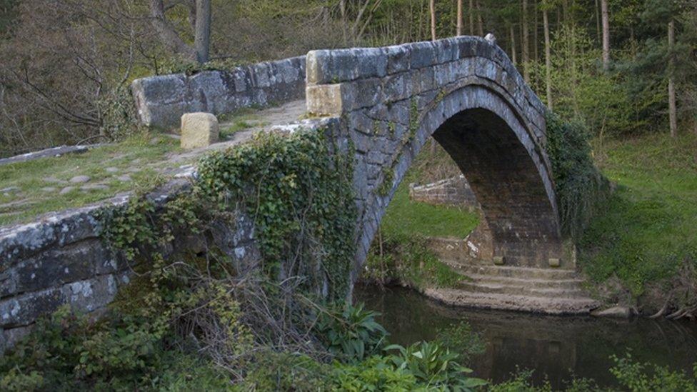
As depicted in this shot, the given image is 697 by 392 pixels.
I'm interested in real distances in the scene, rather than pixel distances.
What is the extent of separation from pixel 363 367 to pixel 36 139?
1012 cm

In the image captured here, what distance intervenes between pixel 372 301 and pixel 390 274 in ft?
3.55

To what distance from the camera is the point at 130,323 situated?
401 cm

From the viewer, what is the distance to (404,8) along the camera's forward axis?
21.2 metres

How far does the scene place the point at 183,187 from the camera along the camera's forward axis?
4684 millimetres

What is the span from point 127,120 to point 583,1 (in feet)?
54.5

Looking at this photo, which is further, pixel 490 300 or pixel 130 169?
pixel 490 300

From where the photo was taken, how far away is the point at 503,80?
10.8 m

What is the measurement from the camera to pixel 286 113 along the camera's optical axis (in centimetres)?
789

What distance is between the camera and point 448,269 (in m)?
14.7

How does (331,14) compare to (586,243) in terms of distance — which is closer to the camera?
(586,243)

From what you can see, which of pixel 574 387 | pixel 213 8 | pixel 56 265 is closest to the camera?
pixel 56 265

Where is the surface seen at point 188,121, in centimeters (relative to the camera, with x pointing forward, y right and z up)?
(645, -130, 61)

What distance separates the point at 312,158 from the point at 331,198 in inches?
17.0

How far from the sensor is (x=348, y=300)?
622cm

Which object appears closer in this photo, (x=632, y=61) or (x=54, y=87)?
(x=54, y=87)

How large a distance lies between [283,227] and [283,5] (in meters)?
12.5

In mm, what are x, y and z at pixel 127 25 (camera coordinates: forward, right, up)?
(12523, -3506, 2707)

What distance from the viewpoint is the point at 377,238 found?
15.0m

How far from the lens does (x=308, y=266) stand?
5.66 meters

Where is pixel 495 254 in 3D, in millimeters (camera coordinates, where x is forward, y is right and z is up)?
(14969, 2796, -1110)

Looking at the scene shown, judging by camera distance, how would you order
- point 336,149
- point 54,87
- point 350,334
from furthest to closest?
1. point 54,87
2. point 336,149
3. point 350,334

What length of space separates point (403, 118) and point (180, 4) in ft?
26.9
